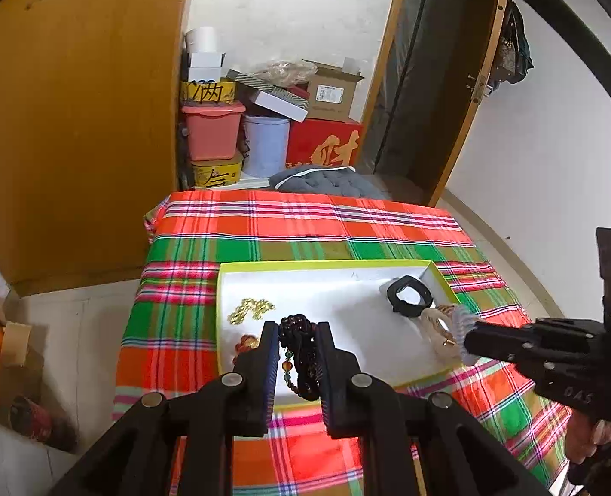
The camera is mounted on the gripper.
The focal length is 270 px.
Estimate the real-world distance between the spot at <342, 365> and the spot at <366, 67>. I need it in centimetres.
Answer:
143.5 cm.
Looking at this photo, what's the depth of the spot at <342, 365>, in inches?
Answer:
3.4 in.
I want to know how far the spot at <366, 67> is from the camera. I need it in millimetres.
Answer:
1098 mm.
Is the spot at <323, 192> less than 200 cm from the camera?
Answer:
Yep.
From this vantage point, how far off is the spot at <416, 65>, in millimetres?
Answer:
1421 mm.
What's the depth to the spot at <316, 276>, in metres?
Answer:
0.304 m.
